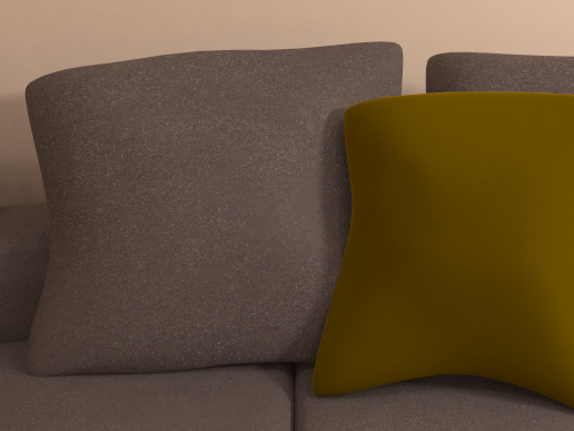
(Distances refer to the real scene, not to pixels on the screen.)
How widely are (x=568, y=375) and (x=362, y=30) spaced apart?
3.76 feet

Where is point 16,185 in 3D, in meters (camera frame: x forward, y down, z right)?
(2.57, -0.08, -0.68)

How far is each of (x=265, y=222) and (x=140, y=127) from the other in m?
0.30

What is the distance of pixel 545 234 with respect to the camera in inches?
61.7

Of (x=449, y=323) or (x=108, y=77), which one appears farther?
(x=108, y=77)

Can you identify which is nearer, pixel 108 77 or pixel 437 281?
pixel 437 281

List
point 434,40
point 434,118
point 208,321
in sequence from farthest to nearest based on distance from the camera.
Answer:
point 434,40 → point 208,321 → point 434,118

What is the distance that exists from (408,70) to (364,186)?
76 centimetres

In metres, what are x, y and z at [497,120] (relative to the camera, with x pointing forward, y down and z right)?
(1.71, -0.17, 0.37)

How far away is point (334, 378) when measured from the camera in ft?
5.77

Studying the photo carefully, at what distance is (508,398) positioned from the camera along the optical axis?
1.67 m

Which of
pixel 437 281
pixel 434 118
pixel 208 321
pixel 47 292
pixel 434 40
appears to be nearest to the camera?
pixel 437 281

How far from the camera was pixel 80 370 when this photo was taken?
1.94 m

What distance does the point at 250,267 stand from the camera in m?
1.84

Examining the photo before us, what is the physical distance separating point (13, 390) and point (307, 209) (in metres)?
0.65

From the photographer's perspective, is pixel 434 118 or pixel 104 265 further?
pixel 104 265

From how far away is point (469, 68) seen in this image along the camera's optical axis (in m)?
2.06

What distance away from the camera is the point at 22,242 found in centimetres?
214

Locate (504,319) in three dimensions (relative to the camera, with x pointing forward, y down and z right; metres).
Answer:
(1.59, 0.17, 0.36)

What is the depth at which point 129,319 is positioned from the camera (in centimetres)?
189

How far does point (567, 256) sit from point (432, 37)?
1.00 meters

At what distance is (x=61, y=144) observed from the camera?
6.45ft

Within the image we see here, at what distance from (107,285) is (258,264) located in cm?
29
